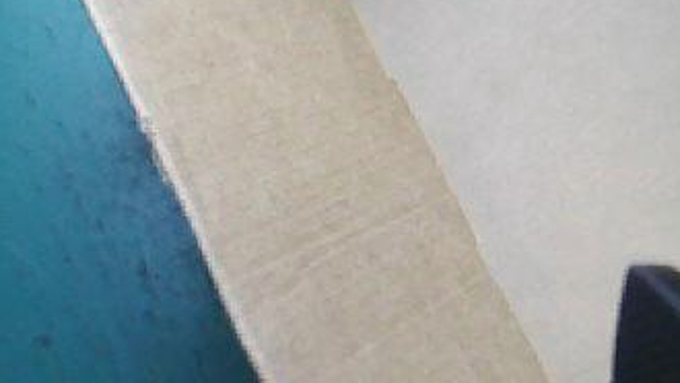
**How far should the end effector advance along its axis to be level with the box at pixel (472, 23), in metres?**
approximately 0.25 metres

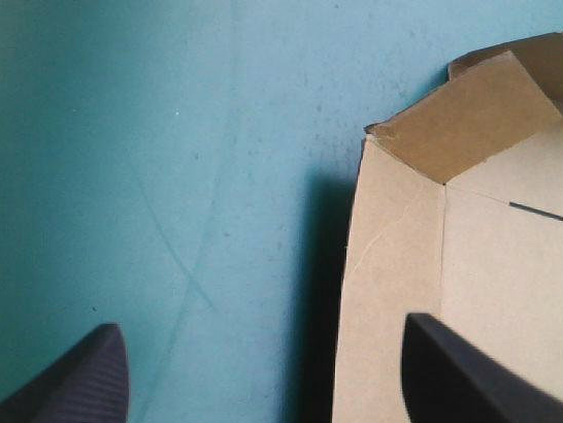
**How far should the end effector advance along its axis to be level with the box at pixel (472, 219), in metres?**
approximately 0.25 metres

